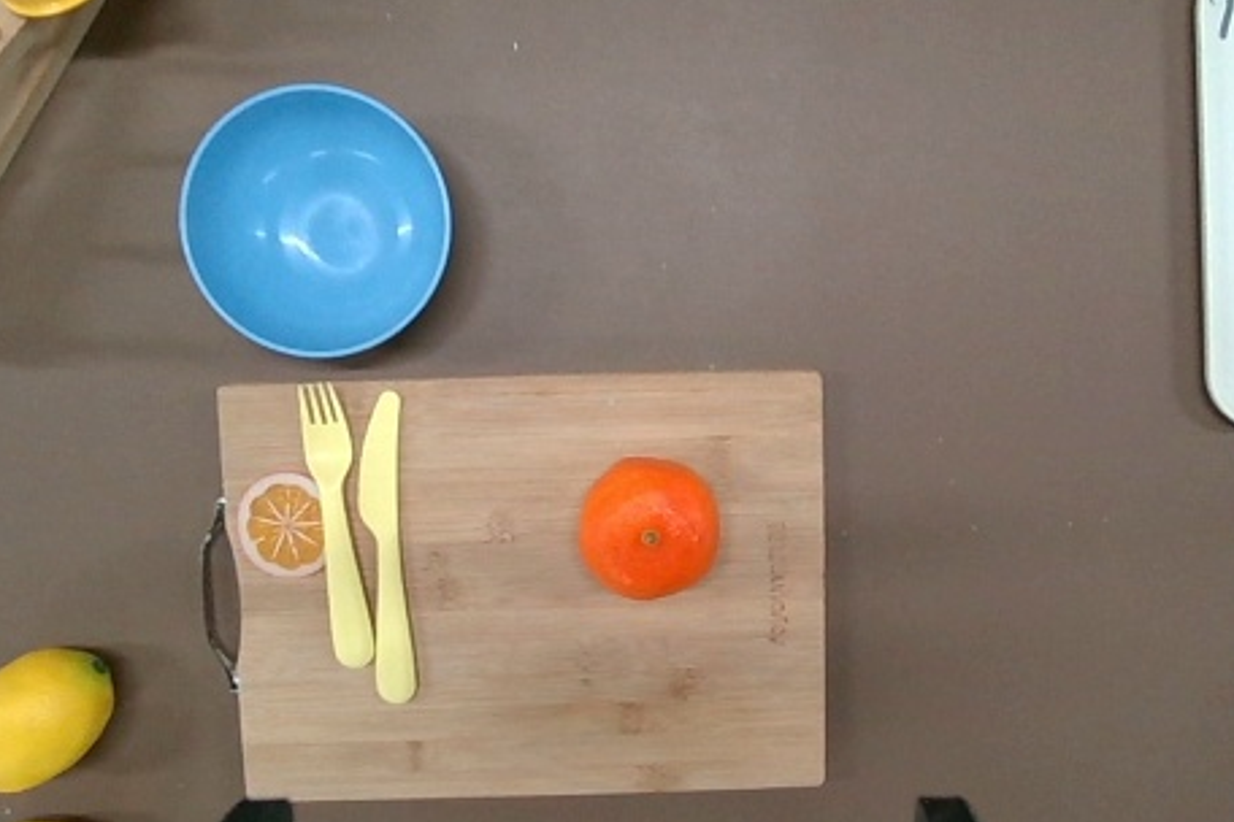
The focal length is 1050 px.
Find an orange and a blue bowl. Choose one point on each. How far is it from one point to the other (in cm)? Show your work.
Orange: pixel (650, 515), depth ~ 52.0 cm
Blue bowl: pixel (315, 209), depth ~ 55.7 cm
Offset across the image ~ 24.0 cm
Depth offset = 55.7 - 52.0 = 3.7 cm
Distance = sqrt(offset across the image**2 + depth offset**2) = sqrt(24.0**2 + 3.7**2) = 24.3 cm
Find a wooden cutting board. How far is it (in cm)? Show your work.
Position in the image: (561, 685)
Edge pixels: (241, 594), (820, 577)
Size in the image = sqrt((820 - 241)**2 + (594 - 577)**2) = 579 px
True size ~ 32.0 cm
Distance = focal length * true size / size in the image = 1050 * 32.0 / 579 = 58.0 cm
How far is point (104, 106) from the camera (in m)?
0.563
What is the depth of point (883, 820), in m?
0.613
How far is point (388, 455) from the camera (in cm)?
56.9
